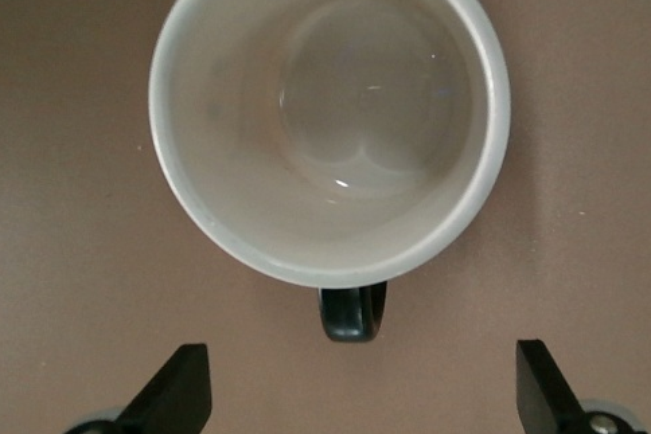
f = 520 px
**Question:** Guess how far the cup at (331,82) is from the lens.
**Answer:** 221 mm.

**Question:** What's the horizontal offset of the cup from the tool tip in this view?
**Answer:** 17 mm to the left.

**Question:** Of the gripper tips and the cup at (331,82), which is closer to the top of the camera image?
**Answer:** The cup at (331,82).

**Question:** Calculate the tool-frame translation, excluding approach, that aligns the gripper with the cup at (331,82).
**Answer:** 17 mm to the left, then 85 mm up.

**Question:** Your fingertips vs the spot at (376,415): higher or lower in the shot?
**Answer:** Higher.

